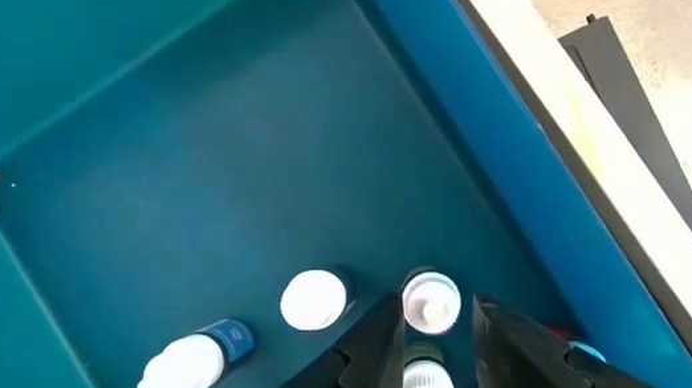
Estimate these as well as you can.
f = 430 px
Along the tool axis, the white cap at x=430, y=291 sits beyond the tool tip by 0.9 cm.
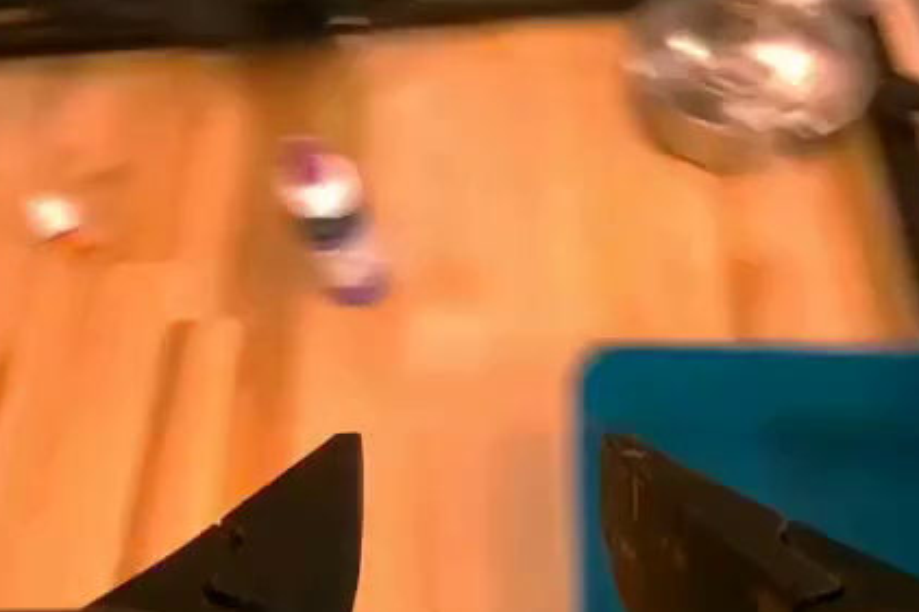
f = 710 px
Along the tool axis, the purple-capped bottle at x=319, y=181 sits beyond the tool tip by 22.3 cm.
